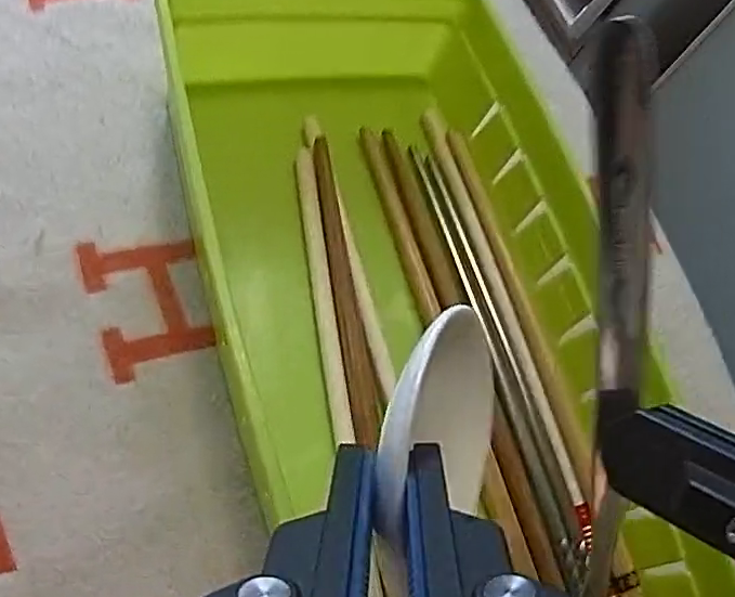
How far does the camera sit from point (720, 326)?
23.79 inches

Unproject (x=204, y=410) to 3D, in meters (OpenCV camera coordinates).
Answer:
(-0.045, 0.031, 0.180)

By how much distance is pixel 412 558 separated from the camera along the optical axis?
87 millimetres

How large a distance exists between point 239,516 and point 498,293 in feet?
0.358

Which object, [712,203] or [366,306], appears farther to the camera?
[712,203]

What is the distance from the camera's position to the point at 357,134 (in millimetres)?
234

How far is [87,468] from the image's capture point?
0.534ft

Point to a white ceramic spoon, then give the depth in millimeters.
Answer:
(443,381), 134 millimeters

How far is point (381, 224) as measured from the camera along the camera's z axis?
22.1 cm

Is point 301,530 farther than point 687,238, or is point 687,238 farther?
point 687,238

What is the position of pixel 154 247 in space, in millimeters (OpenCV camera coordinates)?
(-65, -15, 194)

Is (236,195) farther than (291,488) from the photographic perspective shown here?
Yes

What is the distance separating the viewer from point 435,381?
132mm

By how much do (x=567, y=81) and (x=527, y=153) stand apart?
0.103 meters

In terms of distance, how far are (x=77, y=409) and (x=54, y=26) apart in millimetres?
144

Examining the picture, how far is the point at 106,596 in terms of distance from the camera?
0.151 m

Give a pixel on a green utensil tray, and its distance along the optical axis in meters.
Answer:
(237, 56), 0.215 meters

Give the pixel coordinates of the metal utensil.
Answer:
(627, 186)

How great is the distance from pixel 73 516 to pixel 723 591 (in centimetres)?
18.1

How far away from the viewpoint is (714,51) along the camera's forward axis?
54.8 cm
